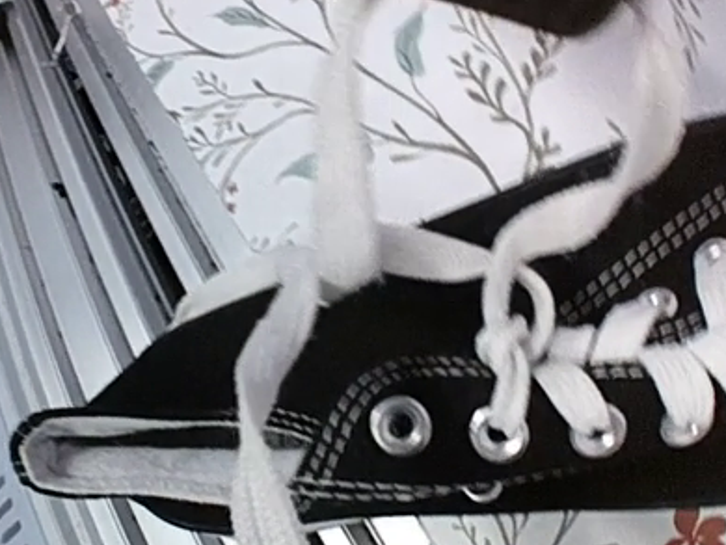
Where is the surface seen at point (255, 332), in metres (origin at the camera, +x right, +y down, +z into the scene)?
(-0.026, 0.014, 0.150)

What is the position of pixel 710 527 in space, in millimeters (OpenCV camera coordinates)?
(85, 59, 129)

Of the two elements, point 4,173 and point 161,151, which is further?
point 4,173

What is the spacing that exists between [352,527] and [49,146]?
0.217 meters

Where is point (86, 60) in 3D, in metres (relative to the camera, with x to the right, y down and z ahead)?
(-0.128, -0.103, 0.270)

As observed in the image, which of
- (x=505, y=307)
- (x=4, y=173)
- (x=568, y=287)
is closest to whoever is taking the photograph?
(x=505, y=307)

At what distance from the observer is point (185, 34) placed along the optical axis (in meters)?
0.242

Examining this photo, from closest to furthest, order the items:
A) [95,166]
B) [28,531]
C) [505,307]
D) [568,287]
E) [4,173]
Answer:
[505,307], [568,287], [28,531], [95,166], [4,173]

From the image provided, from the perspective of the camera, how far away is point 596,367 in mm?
104

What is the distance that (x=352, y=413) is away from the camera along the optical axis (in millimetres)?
109

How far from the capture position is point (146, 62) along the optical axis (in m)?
0.248

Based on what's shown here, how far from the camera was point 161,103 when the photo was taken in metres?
0.237

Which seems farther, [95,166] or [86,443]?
[95,166]

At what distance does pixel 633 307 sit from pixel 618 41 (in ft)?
0.313

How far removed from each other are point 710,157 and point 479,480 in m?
0.083

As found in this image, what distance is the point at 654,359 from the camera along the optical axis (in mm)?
100

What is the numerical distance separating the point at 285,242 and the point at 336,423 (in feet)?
0.315

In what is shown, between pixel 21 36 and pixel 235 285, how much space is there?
24.9 centimetres

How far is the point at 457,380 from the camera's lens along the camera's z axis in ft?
0.344

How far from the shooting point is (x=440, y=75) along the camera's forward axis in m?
0.188

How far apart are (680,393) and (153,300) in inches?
6.98

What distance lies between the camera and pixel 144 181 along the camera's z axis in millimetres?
231
